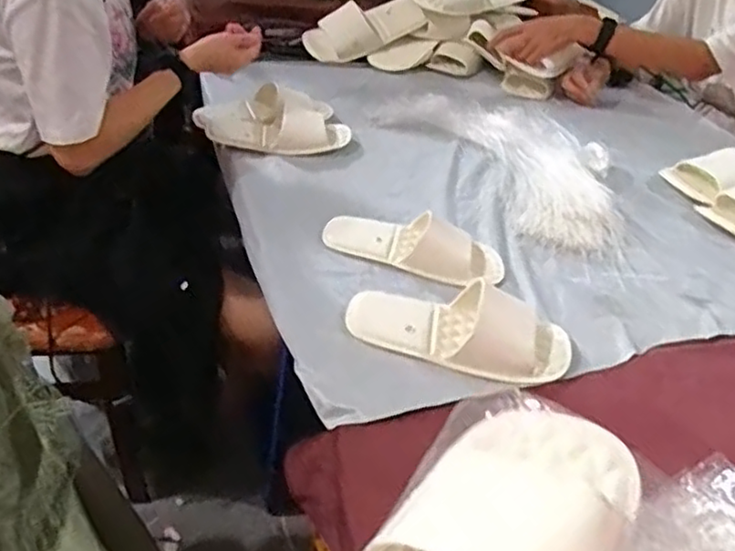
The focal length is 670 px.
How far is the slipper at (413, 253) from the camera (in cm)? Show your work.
Edge pixels: (329, 220), (505, 272)
Real size across the line of sight: about 23.2 cm
Apparent size = sqrt((505 - 329)^2 + (272 - 220)^2) = 184 px
Distance = focal length * real size / apparent size = 670 * 23.2 / 184 = 84.5 cm
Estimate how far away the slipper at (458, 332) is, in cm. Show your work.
Edge pixels: (352, 297), (571, 365)
Real size across the line of sight: about 24.5 cm
Apparent size = sqrt((571 - 352)^2 + (365 - 297)^2) = 229 px
Distance = focal length * real size / apparent size = 670 * 24.5 / 229 = 71.7 cm
